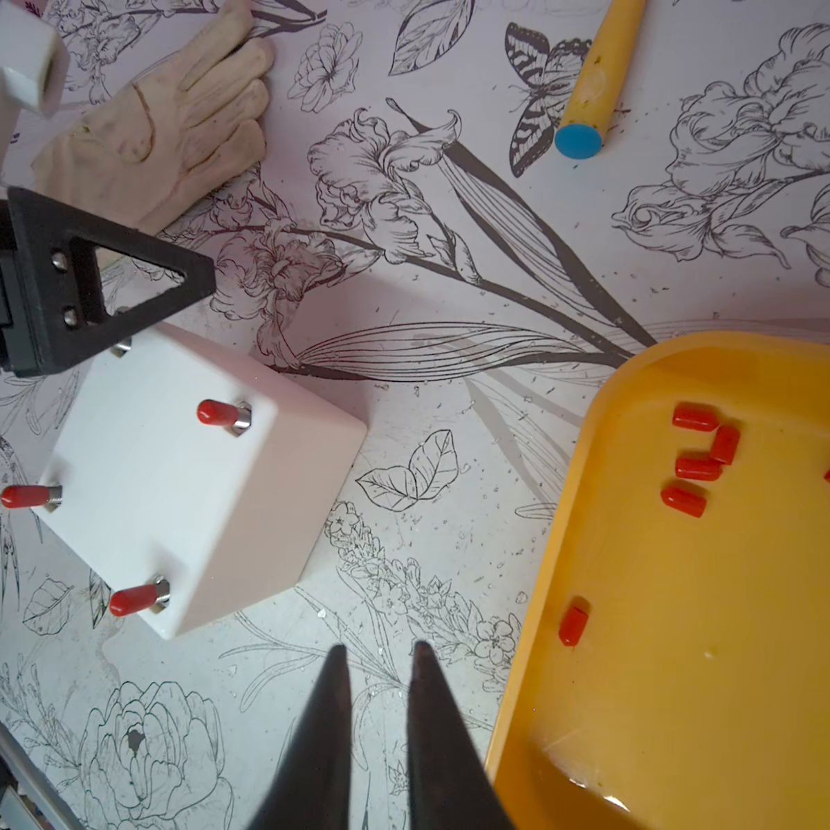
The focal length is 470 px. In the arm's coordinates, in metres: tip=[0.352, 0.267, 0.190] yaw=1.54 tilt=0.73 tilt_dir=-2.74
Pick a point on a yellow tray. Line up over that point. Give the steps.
Yellow tray: pixel (801, 683)
Going straight down, the gripper lands at: (490, 565)
Gap right in the picture: about 0.134 m
Gap up in the picture: about -0.041 m
Picture right, in the arm's axes = (cos(yaw), sin(yaw)) = (cos(1.54), sin(1.54)) = (0.031, 1.000)
Picture up, in the arm's axes = (-sin(yaw), cos(yaw)) = (-1.000, 0.031)
Move = gap right * picture right + gap up * picture up = 0.134 * (0.031, 1.000) + (-0.041) * (-1.000, 0.031) = (0.045, 0.133) m
Target = tip + move = (0.352, 0.267) + (0.045, 0.133) = (0.397, 0.400) m
Distance to move = sqrt(0.045^2 + 0.133^2) = 0.140 m
Lined up before moving (within 0.02 m)? 0.140 >= 0.02, so no
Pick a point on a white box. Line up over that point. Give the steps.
White box: pixel (192, 503)
Going straight down, the gripper lands at: (490, 565)
Gap right in the picture: about -0.110 m
Gap up in the picture: about 0.031 m
Picture right, in the arm's axes = (cos(yaw), sin(yaw)) = (cos(1.54), sin(1.54)) = (0.031, 1.000)
Picture up, in the arm's axes = (-sin(yaw), cos(yaw)) = (-1.000, 0.031)
Move = gap right * picture right + gap up * picture up = -0.110 * (0.031, 1.000) + 0.031 * (-1.000, 0.031) = (-0.034, -0.109) m
Target = tip + move = (0.352, 0.267) + (-0.034, -0.109) = (0.318, 0.158) m
Distance to move = sqrt((-0.034)^2 + (-0.109)^2) = 0.114 m
Lined up before moving (within 0.02 m)? 0.114 >= 0.02, so no
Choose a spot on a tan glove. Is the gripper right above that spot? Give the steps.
Tan glove: pixel (168, 143)
Going straight down, the gripper lands at: (490, 565)
Gap right in the picture: about -0.242 m
Gap up in the picture: about 0.296 m
Picture right, in the arm's axes = (cos(yaw), sin(yaw)) = (cos(1.54), sin(1.54)) = (0.031, 1.000)
Picture up, in the arm's axes = (-sin(yaw), cos(yaw)) = (-1.000, 0.031)
Move = gap right * picture right + gap up * picture up = -0.242 * (0.031, 1.000) + 0.296 * (-1.000, 0.031) = (-0.304, -0.233) m
Target = tip + move = (0.352, 0.267) + (-0.304, -0.233) = (0.048, 0.034) m
Distance to move = sqrt((-0.304)^2 + (-0.233)^2) = 0.383 m
Lined up (within 0.02 m)? 0.383 >= 0.02, so no
